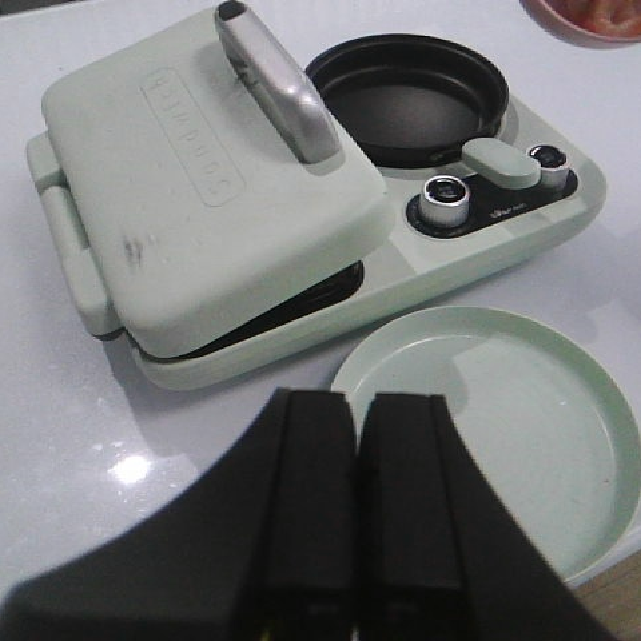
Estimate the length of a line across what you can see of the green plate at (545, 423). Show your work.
True size ~ 17.8 cm
Edge pixels: (387, 325), (635, 510)
Size in the image = sqrt((635 - 387)**2 + (510 - 325)**2) = 309 px
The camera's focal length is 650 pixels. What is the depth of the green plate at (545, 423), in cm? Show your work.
Distance from the camera = focal length * true size / size in the image = 650 * 17.8 / 309 = 37.4 cm
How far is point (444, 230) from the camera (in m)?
0.432
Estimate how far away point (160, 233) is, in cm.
36.7
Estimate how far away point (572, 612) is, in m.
0.068
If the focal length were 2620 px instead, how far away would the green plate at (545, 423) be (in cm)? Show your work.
Distance from the camera = focal length * true size / size in the image = 2620 * 17.8 / 309 = 150.9 cm
